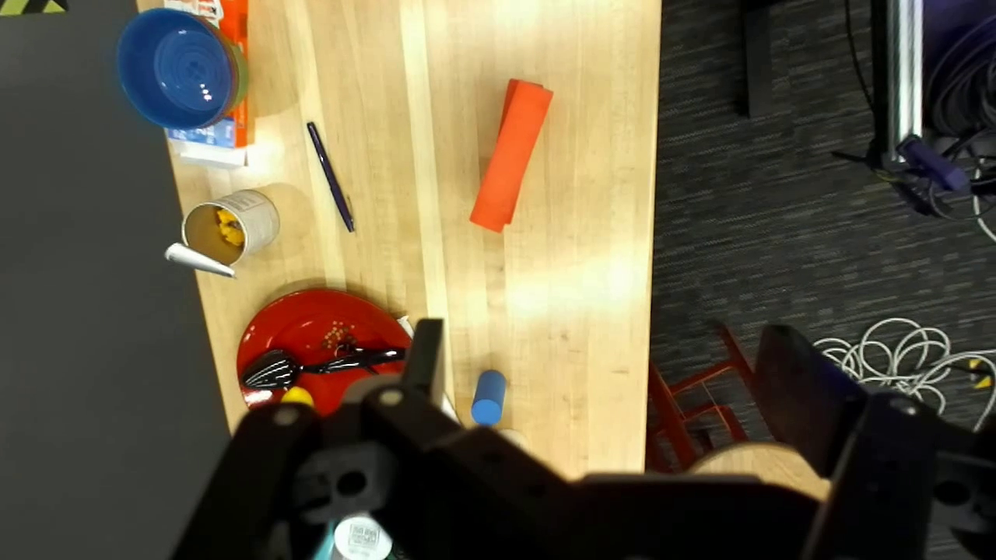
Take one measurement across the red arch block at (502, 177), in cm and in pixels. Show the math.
Real size ~ 15.1 cm
Edges: (486, 229), (533, 83)
Size in the image = sqrt((533 - 486)**2 + (229 - 83)**2) = 153 px
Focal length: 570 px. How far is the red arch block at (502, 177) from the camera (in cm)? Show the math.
Distance = focal length * real size / size in the image = 570 * 15.1 / 153 = 56.3 cm
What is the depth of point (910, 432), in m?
0.107
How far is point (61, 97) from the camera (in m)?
1.745
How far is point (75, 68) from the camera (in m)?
1.716
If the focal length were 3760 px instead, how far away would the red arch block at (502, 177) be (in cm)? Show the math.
Distance = focal length * real size / size in the image = 3760 * 15.1 / 153 = 371.1 cm
